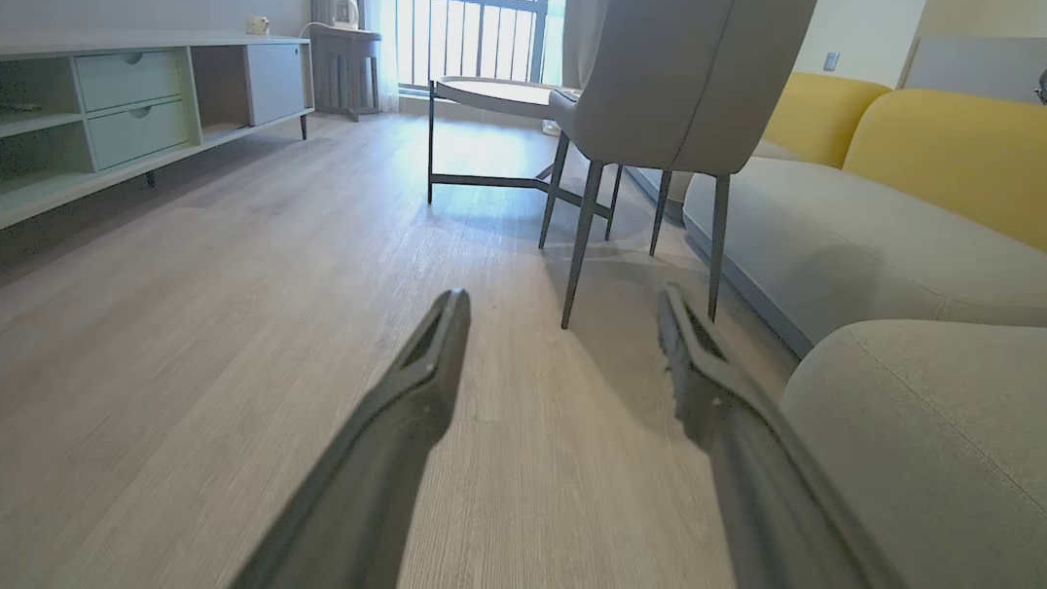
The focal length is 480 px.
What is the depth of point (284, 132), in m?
2.664
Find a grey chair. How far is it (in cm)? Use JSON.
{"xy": [687, 49], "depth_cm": 92.3}
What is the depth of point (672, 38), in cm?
91.0
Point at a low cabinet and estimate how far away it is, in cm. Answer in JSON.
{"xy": [101, 108], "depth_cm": 123.6}
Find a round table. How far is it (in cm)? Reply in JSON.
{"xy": [487, 93], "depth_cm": 154.6}
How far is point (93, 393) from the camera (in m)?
0.799
